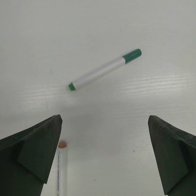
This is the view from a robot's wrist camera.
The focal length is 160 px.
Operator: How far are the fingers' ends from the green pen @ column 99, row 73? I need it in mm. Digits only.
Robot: 110
